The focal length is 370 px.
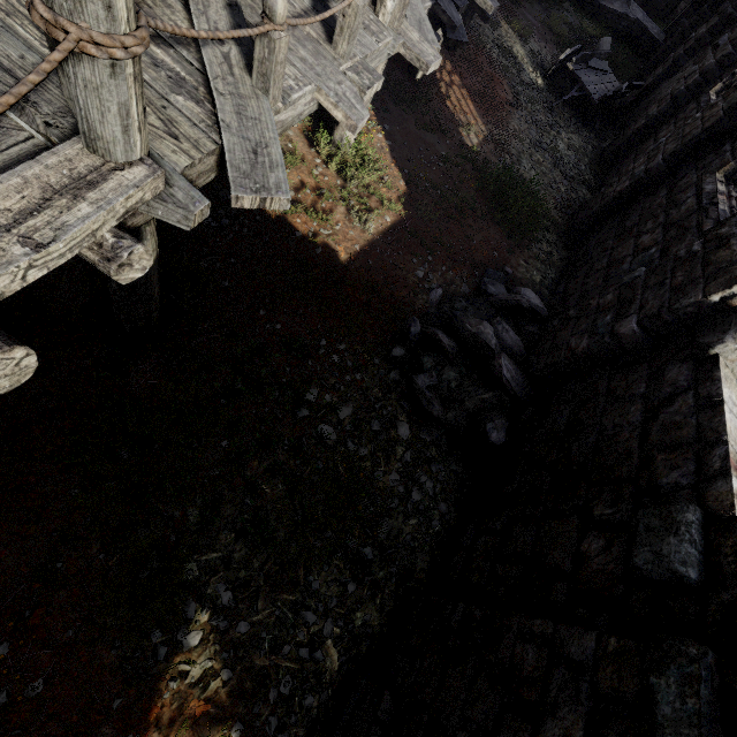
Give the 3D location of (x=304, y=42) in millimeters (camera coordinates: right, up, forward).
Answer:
(-694, 3544, 4000)

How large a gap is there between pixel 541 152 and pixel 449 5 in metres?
5.23

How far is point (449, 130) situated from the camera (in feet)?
27.7

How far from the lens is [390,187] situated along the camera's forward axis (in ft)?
23.0

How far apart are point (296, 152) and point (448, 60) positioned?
692cm

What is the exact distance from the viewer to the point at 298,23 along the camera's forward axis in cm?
323

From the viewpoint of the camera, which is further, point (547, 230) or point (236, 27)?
point (547, 230)

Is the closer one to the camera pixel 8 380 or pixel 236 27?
pixel 8 380

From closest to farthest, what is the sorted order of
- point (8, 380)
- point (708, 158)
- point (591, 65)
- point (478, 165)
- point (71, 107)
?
point (8, 380)
point (71, 107)
point (708, 158)
point (478, 165)
point (591, 65)

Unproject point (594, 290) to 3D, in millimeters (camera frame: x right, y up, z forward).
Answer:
(4032, 1385, 6566)

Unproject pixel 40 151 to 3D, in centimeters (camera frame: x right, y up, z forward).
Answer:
(-210, 139, 237)

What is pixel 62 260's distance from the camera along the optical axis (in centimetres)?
219

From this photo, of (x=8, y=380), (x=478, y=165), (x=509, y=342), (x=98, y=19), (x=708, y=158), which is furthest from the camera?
(x=478, y=165)

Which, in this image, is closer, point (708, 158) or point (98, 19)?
point (98, 19)

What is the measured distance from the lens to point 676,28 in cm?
1836

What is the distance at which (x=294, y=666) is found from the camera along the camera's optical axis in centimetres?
373

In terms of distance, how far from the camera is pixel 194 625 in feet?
11.6

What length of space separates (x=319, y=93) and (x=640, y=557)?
17.1 ft

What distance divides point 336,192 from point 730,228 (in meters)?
5.42

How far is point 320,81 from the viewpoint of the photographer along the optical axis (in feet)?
12.9

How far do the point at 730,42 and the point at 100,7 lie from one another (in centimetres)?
1423

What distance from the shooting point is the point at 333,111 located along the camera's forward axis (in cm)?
400

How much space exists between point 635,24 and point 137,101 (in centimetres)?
2588
